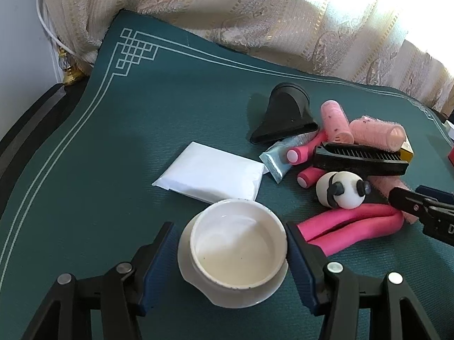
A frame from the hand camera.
The white tissue pack at <205, 173> from the pink hair roller at <336, 124>, distance, in cm? Return JSON. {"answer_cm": 14.2}
wondering how long the white tissue pack is
[cm] Return JSON. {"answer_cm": 7.2}
Work out whether the white tissue pack or the pink hair roller at <336, 124> is the more distant one. Return JSON. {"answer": "pink hair roller"}
